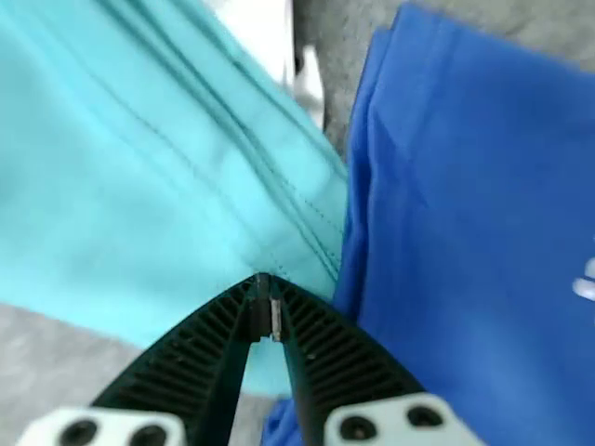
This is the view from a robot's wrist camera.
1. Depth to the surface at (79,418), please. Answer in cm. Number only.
7.5
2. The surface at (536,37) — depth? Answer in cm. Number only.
11.6
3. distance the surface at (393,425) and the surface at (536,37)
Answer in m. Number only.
0.107
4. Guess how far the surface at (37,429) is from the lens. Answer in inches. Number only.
2.8
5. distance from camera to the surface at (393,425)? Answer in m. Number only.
0.073
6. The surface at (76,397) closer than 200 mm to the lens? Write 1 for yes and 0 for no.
1
